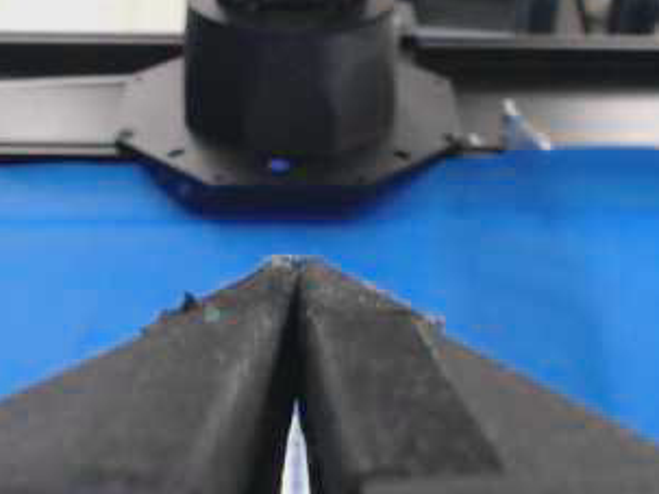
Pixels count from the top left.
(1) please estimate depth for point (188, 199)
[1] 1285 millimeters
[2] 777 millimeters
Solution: [2] 777 millimeters
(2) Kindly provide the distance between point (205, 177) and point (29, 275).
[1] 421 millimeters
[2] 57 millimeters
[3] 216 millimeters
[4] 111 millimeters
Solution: [4] 111 millimeters
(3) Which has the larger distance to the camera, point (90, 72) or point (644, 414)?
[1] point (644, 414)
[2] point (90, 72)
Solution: [2] point (90, 72)
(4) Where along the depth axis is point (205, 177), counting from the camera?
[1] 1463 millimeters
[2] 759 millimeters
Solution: [2] 759 millimeters
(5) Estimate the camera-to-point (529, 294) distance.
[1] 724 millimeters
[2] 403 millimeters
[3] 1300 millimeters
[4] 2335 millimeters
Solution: [1] 724 millimeters
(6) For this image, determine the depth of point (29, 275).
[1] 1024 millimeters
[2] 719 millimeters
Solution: [2] 719 millimeters
